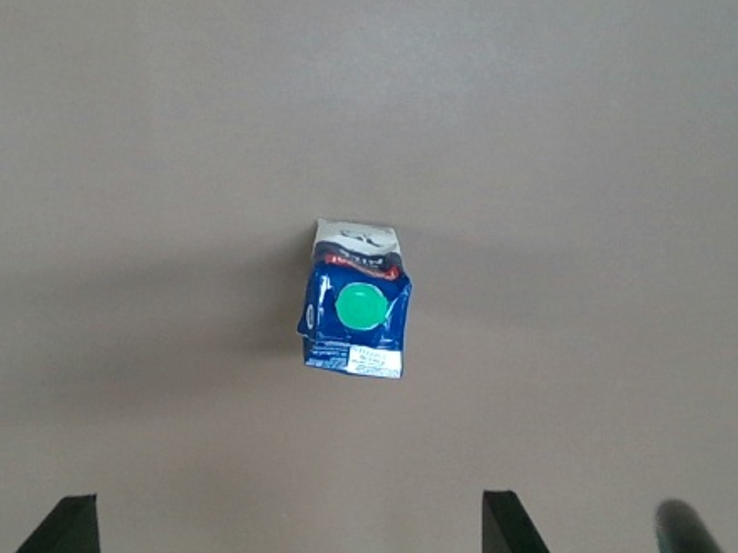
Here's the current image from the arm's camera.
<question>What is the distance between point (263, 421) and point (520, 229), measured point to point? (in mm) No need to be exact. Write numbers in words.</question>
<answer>Three hundred twenty-seven millimetres.</answer>
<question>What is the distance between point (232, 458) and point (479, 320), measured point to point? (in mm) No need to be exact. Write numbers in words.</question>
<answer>Two hundred ninety-five millimetres.</answer>
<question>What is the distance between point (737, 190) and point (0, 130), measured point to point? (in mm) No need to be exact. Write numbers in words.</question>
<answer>Seven hundred twenty-two millimetres.</answer>
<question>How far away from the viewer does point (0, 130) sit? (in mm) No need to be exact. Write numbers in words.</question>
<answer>Five hundred ninety-two millimetres.</answer>
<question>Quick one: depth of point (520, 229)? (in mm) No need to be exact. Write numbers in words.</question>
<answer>Six hundred fifty-four millimetres.</answer>
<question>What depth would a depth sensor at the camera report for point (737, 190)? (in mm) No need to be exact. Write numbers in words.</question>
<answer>Six hundred sixty-five millimetres.</answer>
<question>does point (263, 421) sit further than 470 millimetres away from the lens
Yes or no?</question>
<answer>Yes.</answer>
